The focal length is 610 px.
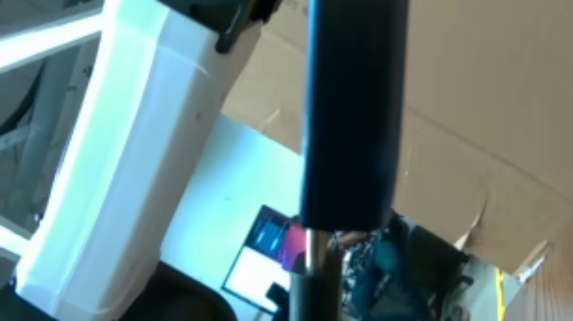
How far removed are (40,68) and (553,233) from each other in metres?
3.42

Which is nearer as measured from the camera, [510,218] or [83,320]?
[83,320]

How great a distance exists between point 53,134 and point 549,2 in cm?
345.0

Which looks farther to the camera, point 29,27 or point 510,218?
point 29,27

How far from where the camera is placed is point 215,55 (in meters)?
0.25

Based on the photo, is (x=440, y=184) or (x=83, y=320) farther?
(x=440, y=184)

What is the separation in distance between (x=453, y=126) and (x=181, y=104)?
25.41 inches

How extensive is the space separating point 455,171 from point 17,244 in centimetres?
308.7

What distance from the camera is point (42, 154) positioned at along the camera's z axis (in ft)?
12.42

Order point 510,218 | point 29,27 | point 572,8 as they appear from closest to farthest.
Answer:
point 572,8 → point 510,218 → point 29,27

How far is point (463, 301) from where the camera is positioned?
3.49m

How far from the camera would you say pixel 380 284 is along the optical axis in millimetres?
3531

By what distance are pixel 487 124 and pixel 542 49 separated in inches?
4.86

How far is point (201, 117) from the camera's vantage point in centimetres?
26.6

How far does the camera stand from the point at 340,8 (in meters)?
0.05

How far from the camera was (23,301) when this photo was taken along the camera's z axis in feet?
1.05

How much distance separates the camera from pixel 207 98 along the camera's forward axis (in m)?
0.26

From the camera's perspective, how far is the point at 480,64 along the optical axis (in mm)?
801

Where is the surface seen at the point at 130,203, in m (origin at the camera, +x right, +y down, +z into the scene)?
(-0.070, 0.019, 0.282)

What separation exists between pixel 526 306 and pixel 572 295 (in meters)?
0.12

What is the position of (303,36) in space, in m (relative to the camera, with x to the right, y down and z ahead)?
(0.026, -0.174, 0.851)

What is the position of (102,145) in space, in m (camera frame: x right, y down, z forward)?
(-0.080, -0.007, 0.273)

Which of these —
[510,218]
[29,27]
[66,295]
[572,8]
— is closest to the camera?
[66,295]
